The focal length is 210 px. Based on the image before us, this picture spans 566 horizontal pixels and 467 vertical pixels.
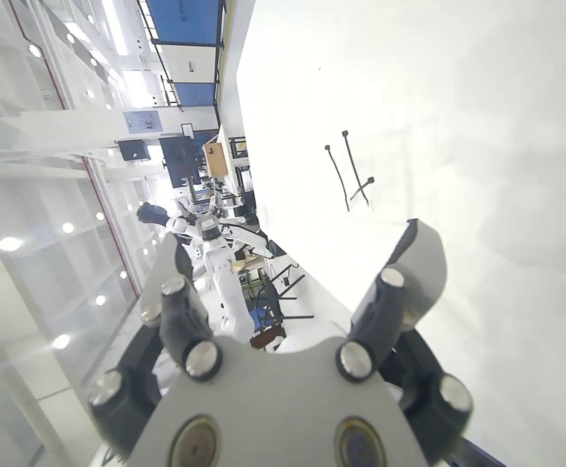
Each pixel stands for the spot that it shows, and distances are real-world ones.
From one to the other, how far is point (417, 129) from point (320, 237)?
23.9 centimetres

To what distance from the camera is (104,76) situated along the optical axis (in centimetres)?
457.2

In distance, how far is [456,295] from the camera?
0.560ft

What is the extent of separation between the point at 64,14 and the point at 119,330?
6373 millimetres

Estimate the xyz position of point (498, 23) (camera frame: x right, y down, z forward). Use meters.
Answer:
(0.120, -0.116, 0.112)

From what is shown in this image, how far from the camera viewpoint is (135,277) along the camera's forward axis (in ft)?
16.149

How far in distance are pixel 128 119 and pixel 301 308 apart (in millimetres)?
5402

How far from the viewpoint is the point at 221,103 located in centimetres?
405.6

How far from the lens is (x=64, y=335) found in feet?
10.373

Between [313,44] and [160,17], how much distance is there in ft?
11.419

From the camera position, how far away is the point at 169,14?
2.349 metres

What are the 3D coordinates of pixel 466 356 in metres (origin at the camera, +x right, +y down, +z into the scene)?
(0.155, 0.114, 0.173)

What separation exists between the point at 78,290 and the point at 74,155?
2.921 meters

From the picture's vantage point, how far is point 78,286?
11.615ft

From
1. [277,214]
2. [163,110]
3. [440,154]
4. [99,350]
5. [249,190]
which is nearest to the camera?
[440,154]

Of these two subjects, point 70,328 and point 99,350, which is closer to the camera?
point 70,328

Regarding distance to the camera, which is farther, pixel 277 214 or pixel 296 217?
pixel 277 214

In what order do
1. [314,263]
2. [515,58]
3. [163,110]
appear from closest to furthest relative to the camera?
[515,58] < [314,263] < [163,110]

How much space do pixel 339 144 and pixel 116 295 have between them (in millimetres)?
5914

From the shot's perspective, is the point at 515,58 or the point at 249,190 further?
the point at 249,190

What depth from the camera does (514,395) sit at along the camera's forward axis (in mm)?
146

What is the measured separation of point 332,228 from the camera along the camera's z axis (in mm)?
334

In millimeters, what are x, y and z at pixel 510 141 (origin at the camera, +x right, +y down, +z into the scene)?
(135, -51, 120)
